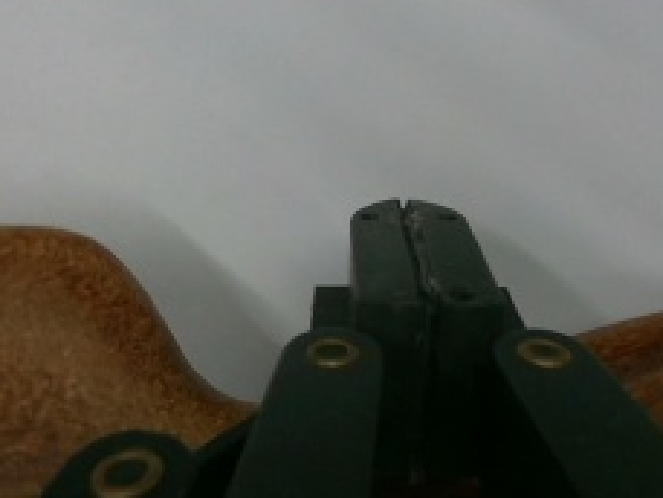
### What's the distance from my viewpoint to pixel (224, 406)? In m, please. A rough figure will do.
0.09 m, roughly.

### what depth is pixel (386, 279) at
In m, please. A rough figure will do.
Roughly 0.08 m.

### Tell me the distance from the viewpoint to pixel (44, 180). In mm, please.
I'd say 132 mm.

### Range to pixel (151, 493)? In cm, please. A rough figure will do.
Maybe 6 cm.

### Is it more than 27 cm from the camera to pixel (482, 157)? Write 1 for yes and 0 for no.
0

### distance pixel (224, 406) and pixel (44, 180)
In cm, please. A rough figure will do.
My estimate is 7 cm.

